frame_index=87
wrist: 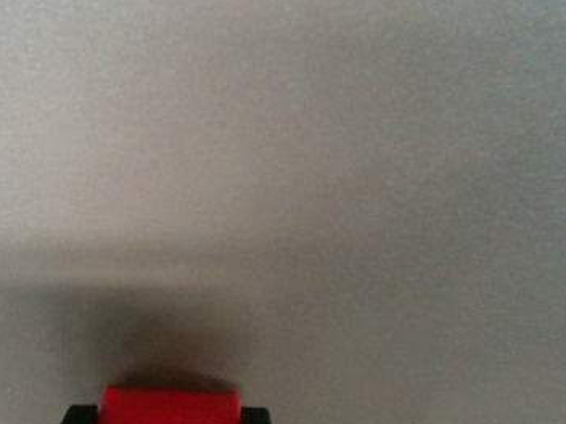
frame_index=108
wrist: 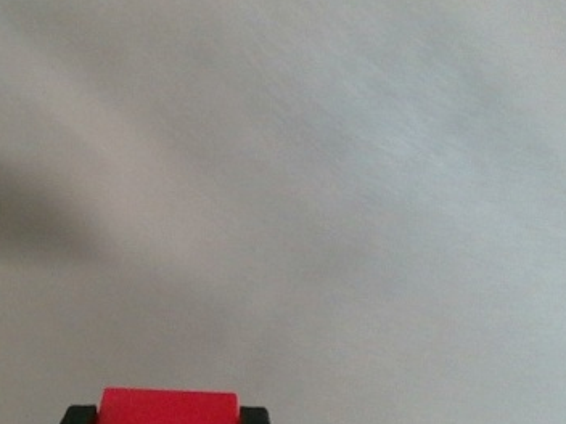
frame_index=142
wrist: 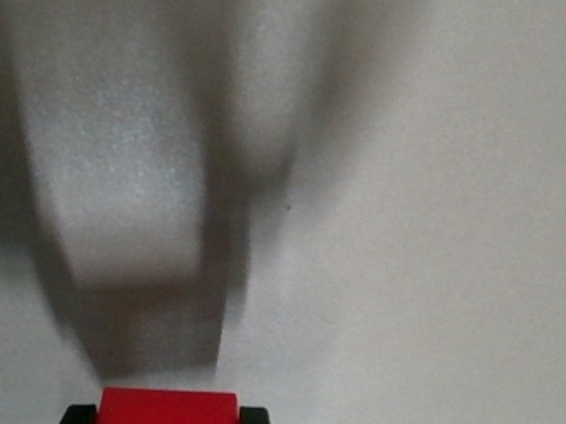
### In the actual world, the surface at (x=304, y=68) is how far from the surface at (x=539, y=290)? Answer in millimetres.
~105mm

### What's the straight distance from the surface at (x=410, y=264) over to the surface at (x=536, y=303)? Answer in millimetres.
~47mm

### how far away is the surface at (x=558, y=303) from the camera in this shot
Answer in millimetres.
~192mm

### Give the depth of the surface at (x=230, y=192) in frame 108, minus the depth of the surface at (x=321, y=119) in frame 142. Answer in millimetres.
84mm

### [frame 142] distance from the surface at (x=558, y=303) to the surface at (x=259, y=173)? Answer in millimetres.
~106mm

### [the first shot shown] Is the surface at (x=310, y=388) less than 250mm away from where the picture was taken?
yes

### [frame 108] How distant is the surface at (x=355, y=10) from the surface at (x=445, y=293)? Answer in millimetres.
~123mm

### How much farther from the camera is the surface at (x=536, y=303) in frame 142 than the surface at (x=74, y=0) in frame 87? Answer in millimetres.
80mm

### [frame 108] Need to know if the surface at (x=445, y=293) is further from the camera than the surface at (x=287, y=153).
yes

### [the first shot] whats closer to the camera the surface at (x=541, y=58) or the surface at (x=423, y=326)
the surface at (x=541, y=58)

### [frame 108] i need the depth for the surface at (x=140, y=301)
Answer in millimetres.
~233mm

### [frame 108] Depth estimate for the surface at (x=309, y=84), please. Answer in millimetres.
~206mm

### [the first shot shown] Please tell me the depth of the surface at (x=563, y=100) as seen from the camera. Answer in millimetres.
~128mm

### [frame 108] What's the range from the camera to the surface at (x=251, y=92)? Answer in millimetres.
~203mm

